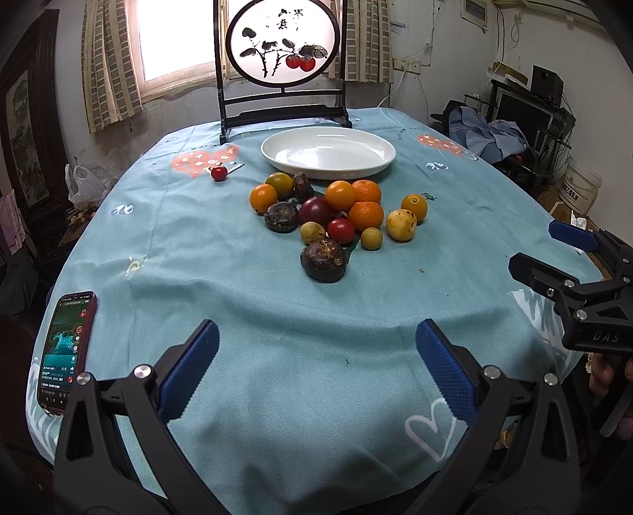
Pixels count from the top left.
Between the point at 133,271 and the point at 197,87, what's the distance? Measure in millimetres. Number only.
1164

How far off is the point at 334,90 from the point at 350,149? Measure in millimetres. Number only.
267

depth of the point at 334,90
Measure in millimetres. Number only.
587

